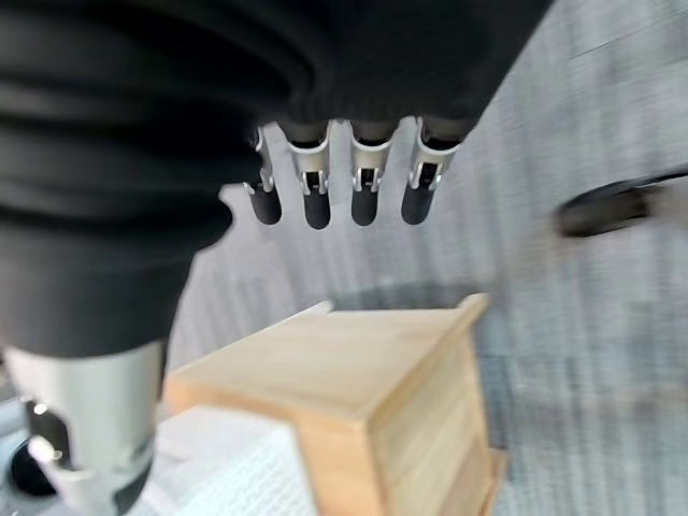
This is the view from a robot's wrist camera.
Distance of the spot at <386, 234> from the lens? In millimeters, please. around 650 millimeters
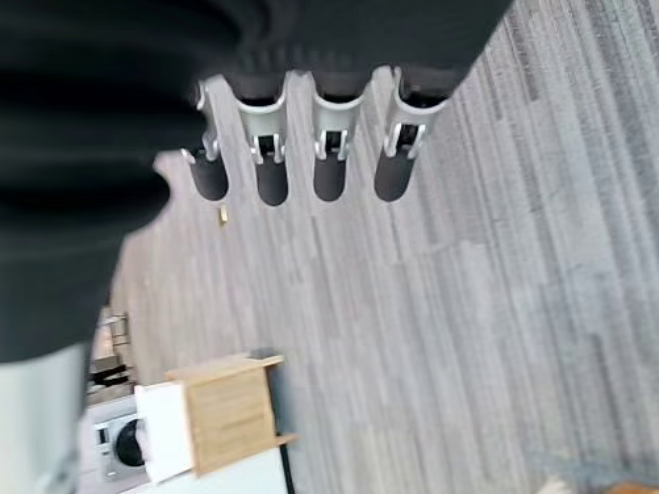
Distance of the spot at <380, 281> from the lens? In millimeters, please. around 1080 millimeters
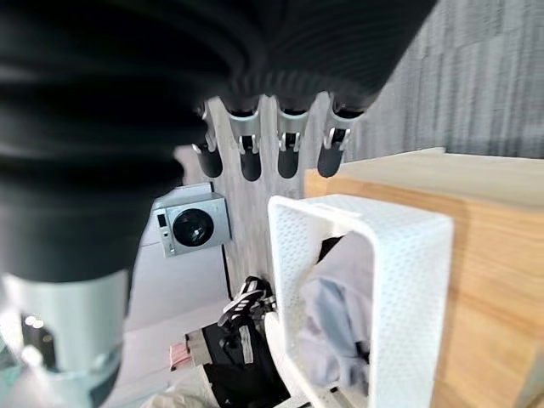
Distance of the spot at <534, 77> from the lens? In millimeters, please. around 472 millimeters
